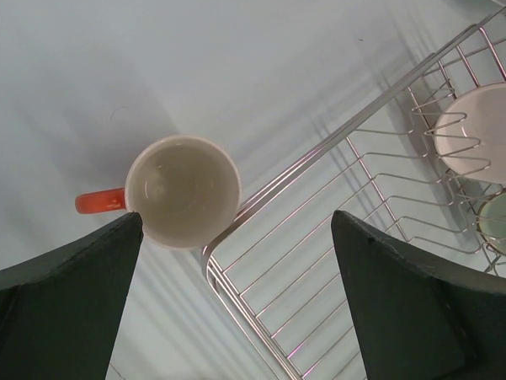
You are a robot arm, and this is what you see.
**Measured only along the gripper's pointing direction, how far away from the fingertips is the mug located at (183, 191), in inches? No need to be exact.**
5in

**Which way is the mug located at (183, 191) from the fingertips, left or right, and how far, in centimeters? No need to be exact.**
left: 5cm

